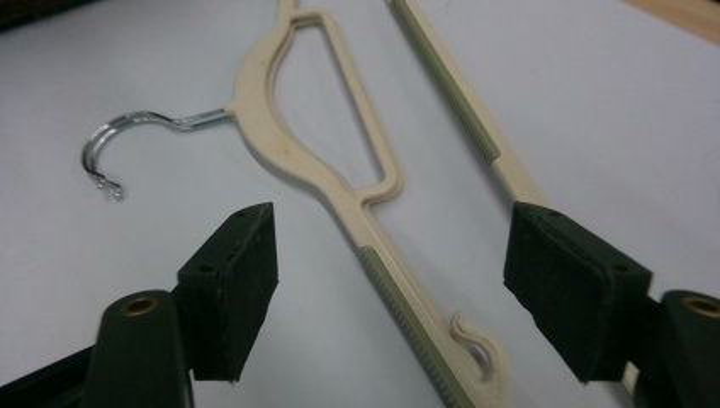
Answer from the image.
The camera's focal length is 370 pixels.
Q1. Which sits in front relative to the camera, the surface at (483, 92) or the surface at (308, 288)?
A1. surface at (308, 288)

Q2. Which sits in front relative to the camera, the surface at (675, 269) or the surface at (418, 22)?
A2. surface at (675, 269)

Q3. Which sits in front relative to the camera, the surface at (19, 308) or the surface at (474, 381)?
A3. surface at (474, 381)

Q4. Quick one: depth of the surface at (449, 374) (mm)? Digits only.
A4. 135

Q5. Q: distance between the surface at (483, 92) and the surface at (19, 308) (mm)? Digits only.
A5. 250

